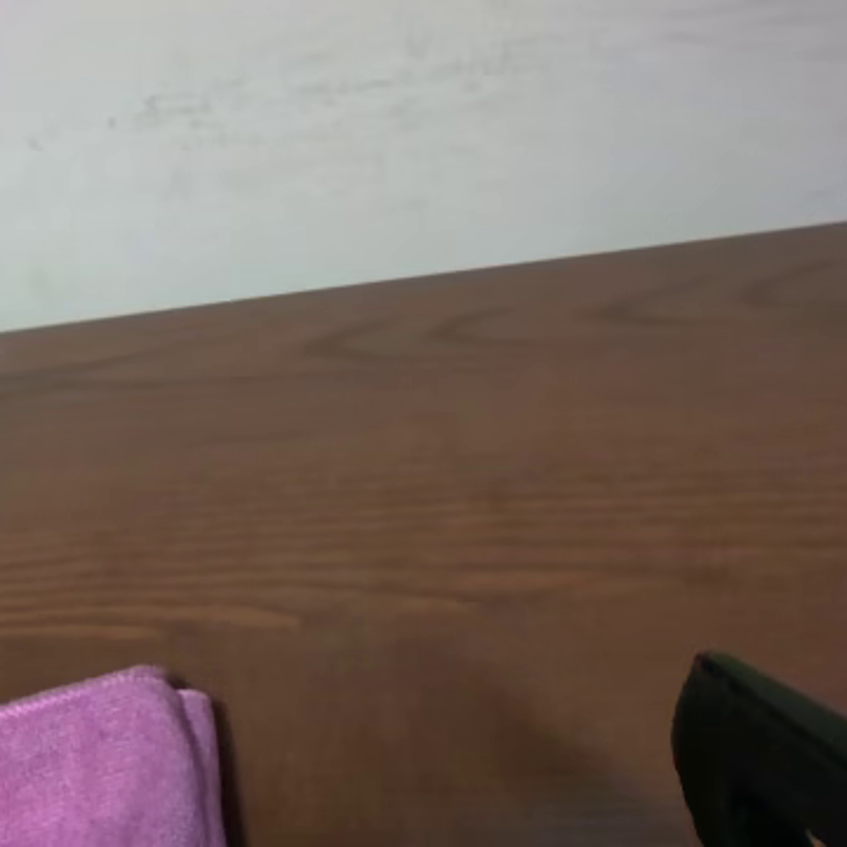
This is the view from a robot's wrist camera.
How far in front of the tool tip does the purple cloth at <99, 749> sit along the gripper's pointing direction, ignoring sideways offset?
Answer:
That'd be 10.4 cm.
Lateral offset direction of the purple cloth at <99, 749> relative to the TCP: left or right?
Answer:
Left, that's it.
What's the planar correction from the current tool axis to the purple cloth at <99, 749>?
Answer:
Move 6.8 cm left and 13.0 cm down.
